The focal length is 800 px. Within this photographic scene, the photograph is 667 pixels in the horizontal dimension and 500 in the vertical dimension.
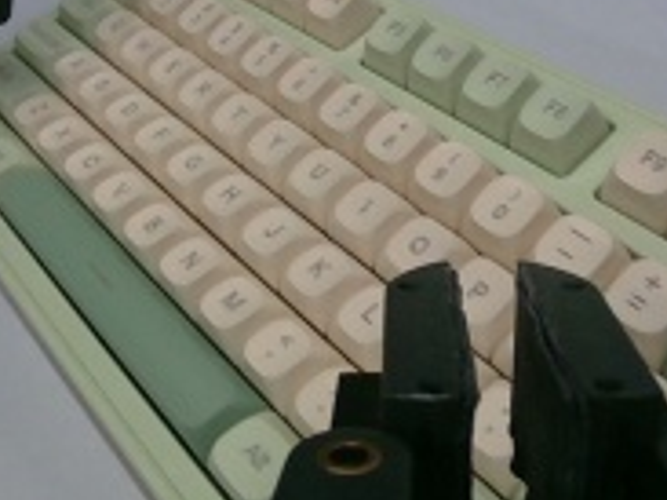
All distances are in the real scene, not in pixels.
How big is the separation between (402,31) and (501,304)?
0.302 ft

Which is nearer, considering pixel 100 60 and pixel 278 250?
pixel 278 250

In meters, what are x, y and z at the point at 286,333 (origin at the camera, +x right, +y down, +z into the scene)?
(-0.010, 0.018, 0.174)

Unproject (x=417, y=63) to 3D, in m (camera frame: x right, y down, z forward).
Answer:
(0.022, -0.049, 0.209)

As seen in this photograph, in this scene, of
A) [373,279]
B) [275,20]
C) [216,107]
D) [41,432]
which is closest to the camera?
[373,279]

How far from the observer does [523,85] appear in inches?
7.47

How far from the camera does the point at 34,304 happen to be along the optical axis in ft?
0.69

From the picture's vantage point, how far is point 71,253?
0.21 m

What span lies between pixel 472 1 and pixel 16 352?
190 mm

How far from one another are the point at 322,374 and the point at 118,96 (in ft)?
0.42

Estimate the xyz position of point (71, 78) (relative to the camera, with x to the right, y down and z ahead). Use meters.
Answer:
(-0.082, -0.054, 0.262)

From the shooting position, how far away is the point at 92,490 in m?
0.20

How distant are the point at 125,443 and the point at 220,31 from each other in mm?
131

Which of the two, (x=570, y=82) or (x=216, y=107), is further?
(x=216, y=107)

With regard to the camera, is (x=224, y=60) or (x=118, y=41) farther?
(x=118, y=41)

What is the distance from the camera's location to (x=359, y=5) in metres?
0.23

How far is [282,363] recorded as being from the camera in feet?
0.55

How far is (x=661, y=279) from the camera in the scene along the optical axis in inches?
5.86

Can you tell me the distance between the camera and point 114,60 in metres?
0.27

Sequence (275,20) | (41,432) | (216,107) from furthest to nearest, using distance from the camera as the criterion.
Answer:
(275,20), (216,107), (41,432)

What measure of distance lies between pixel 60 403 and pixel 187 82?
0.10m

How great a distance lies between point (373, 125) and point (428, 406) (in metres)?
0.14

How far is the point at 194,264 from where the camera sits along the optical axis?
0.642 feet
